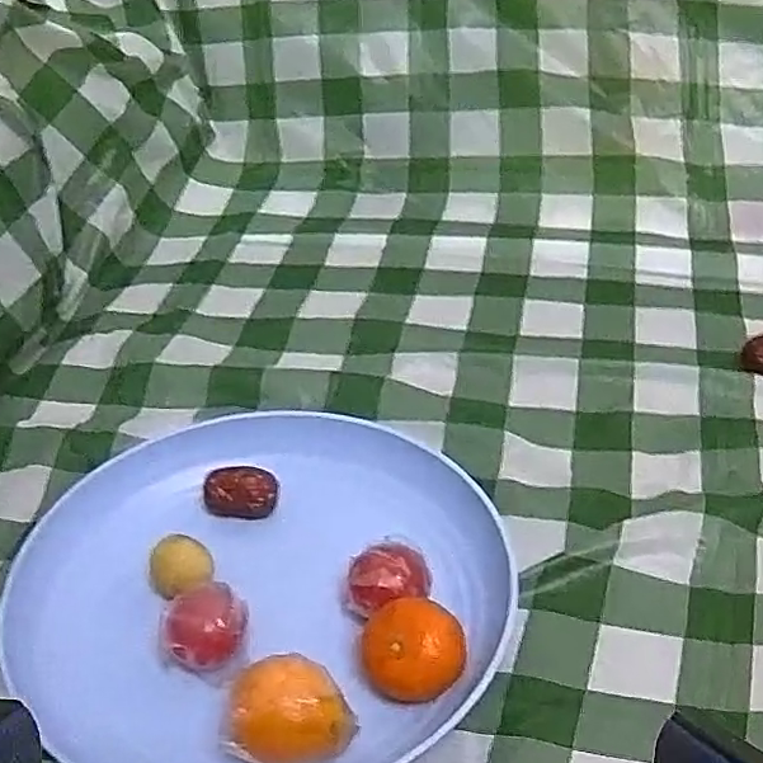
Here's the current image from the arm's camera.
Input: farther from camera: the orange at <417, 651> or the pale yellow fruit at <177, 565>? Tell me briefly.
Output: The pale yellow fruit.
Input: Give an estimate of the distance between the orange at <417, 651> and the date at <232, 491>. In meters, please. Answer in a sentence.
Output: The distance is about 0.122 m.
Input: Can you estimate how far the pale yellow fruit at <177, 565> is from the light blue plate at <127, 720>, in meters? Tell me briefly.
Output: Straight line: 0.065 m.
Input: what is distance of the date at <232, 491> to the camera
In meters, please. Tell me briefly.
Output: 0.399 m or so.
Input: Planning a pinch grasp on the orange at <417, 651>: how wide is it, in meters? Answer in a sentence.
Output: I'd say 0.036 m.
